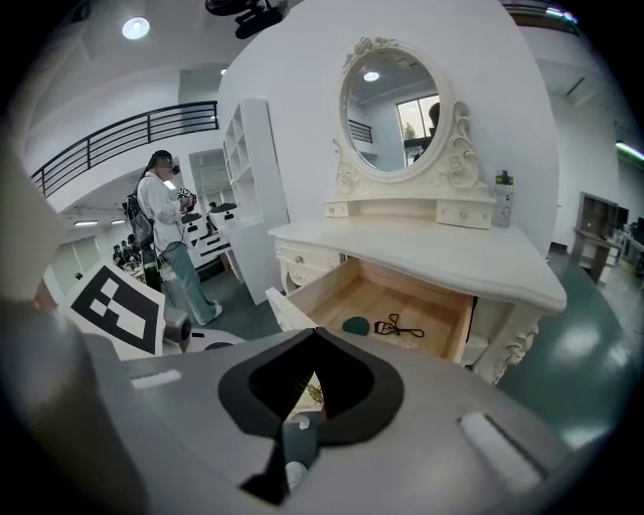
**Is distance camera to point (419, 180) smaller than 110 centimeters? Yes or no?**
Yes.

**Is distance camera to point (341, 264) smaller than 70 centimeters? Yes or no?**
Yes.

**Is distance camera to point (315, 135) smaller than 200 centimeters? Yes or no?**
Yes.

